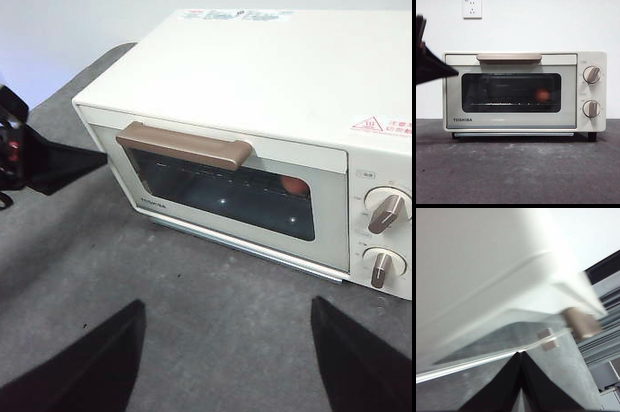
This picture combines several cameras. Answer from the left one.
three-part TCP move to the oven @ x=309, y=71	Right: 2.8 inches, up: 2.4 inches, forward: 10.9 inches
